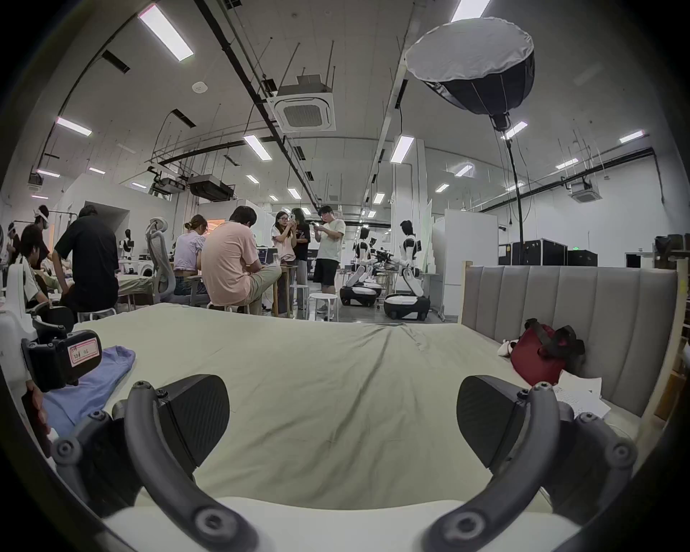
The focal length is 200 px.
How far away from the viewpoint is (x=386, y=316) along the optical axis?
3192 mm

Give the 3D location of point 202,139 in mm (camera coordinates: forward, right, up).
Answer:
(4602, -4637, 4429)

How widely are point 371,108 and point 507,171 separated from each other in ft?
18.897

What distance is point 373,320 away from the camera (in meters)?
2.961

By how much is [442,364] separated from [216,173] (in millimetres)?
8193

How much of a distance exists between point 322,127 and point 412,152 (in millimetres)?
3870

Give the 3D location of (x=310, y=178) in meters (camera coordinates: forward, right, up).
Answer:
(7.401, -1.367, 3.843)

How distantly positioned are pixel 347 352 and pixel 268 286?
1152 millimetres

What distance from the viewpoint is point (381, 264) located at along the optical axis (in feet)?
13.141

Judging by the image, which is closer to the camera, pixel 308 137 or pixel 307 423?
pixel 307 423

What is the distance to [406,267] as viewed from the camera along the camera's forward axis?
3.000m

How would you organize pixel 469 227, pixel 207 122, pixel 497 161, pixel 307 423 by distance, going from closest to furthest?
pixel 307 423
pixel 469 227
pixel 207 122
pixel 497 161

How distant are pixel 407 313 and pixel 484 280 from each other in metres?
2.105

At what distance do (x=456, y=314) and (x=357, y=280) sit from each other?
6.350 ft

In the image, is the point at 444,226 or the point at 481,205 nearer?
the point at 444,226

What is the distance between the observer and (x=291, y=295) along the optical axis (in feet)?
9.136

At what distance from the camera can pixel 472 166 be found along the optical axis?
578.4 cm

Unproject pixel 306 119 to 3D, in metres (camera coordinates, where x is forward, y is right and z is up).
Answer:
(2.743, -0.650, 2.636)

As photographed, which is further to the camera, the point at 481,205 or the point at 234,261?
the point at 481,205

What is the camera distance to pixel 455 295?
2.939 m

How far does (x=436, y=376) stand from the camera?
0.523 m

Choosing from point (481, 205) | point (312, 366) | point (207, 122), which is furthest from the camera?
point (481, 205)

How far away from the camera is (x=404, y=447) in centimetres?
26.8
